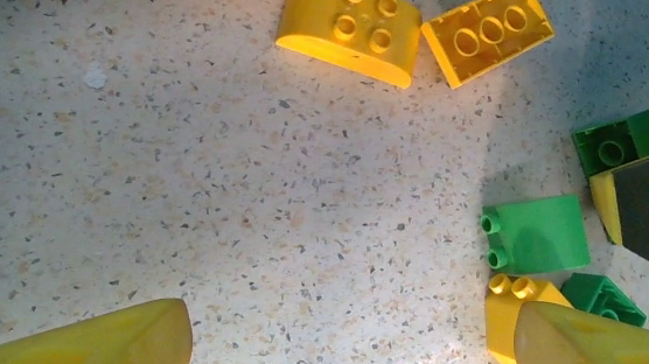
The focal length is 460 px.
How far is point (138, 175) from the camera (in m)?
0.171
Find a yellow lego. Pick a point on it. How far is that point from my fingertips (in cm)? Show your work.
Where the fingertips would meet: at (351, 326), depth ≈ 9.3 cm
Yellow lego: at (481, 34), depth ≈ 20.6 cm
Ahead = object depth − fingertip depth = 20.6 − 9.3 = 11.3 cm
Right of the fingertips ≈ 6.1 cm
Down from the fingertips ≈ -9.1 cm
Straight-line distance = √(ahead² + right² + down²) = √(11.3² + 6.1² + (-9.1)²) = 15.7 cm
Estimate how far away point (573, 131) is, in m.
0.244
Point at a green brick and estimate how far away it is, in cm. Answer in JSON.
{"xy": [595, 294], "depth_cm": 20.4}
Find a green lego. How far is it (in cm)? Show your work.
Position in the image: (536, 236)
Edges: (489, 243), (584, 229)
Apparent size = √((584 − 489)² + (243 − 229)²) = 96 px
Real size ≈ 4.1 cm
Distance = focal length × real size ÷ apparent size = 460 × 4.1 ÷ 96 = 19.6 cm
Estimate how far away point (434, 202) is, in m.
0.211
